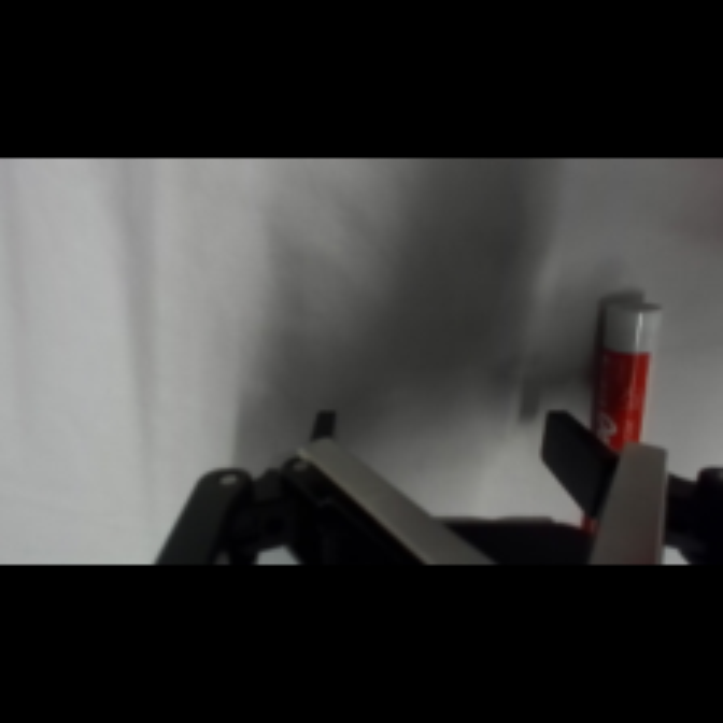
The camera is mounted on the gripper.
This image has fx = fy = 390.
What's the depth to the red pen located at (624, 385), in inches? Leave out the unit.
6.2
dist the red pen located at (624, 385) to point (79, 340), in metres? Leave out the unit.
0.227
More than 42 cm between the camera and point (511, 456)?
no
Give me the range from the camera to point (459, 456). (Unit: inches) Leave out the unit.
7.2
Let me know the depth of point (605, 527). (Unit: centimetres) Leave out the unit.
7.9
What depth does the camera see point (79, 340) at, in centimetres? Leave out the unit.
16.5
